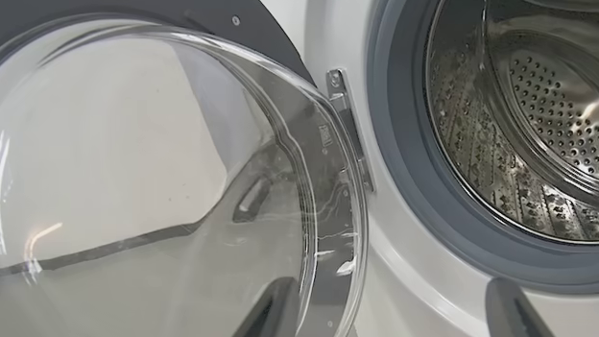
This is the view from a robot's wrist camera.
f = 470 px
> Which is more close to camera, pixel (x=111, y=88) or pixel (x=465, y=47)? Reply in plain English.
Closer: pixel (x=111, y=88)
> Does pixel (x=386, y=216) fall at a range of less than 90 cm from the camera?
yes
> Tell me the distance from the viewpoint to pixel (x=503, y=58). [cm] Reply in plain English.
It's 60.0 cm away.
